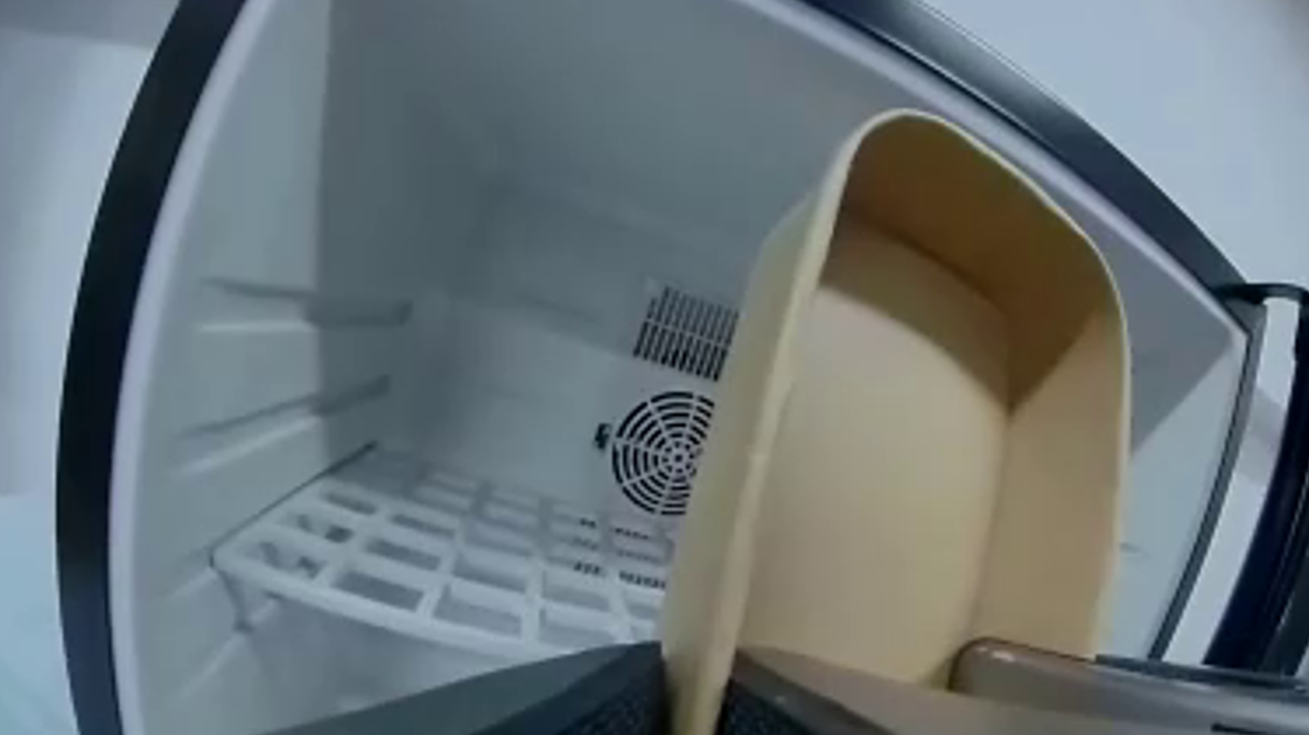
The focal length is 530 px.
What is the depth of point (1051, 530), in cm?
13.9
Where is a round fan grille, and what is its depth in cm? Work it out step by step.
Location: (670, 442)
Endpoints: (637, 504), (671, 390)
Span in the image = √((671 - 637)² + (504 - 390)²) = 119 px
Real span ≈ 7.6 cm
Depth = focal length × real span / span in the image = 530 × 7.6 / 119 = 33.8 cm
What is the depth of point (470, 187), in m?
0.28
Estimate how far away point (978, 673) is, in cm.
13.5
